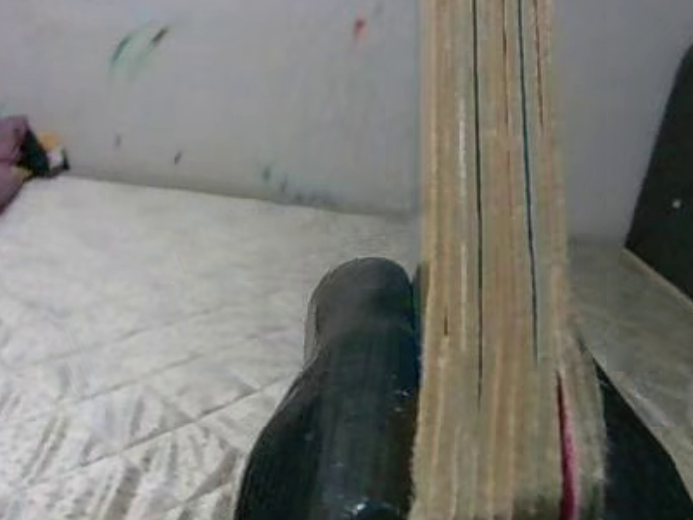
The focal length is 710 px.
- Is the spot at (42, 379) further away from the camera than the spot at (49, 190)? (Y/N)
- N
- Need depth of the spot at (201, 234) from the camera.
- 128.0 cm
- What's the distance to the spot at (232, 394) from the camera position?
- 82.6 cm
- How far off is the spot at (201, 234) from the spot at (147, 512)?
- 70.0 cm
